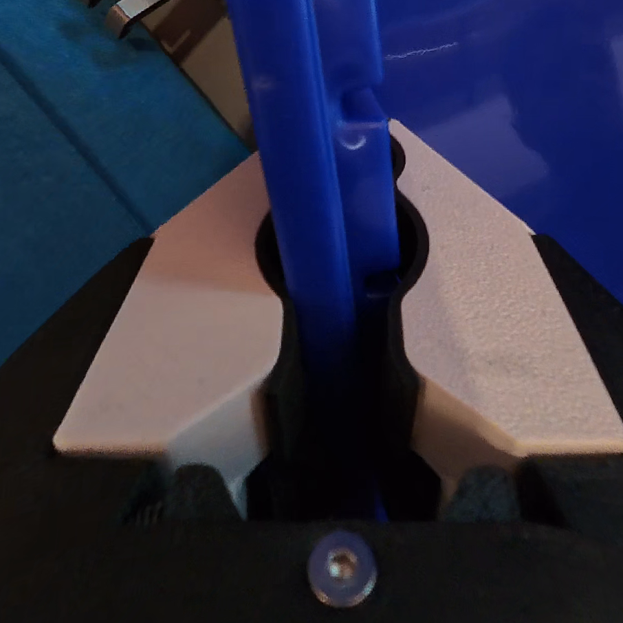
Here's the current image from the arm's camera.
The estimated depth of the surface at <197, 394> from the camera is 3 inches.
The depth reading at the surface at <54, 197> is 6 inches.
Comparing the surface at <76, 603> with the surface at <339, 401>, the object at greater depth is the surface at <339, 401>.
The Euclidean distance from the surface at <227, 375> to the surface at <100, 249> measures 4 inches.
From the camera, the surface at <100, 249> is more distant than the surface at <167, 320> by 3 inches.
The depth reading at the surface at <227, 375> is 3 inches.
